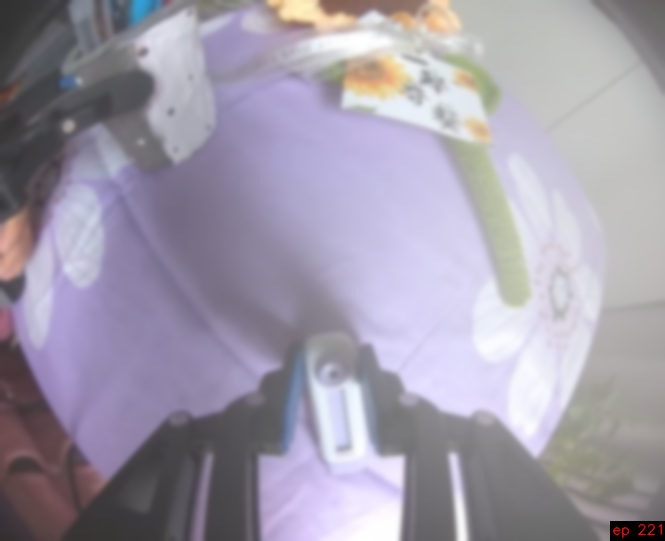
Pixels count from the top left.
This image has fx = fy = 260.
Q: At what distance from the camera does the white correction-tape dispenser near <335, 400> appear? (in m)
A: About 0.113 m
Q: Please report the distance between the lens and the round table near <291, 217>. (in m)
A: About 0.136 m
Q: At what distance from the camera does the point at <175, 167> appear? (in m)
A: About 0.126 m
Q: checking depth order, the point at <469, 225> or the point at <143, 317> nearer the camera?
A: The point at <143, 317>
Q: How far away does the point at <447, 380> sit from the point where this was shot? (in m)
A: About 0.141 m
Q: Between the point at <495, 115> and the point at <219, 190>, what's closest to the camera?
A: The point at <219, 190>
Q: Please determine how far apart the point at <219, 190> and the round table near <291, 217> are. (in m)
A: About 0.046 m
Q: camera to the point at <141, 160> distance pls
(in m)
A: About 0.109 m
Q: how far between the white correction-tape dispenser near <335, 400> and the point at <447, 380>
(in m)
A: About 0.076 m
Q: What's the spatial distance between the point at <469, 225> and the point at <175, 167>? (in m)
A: About 0.199 m
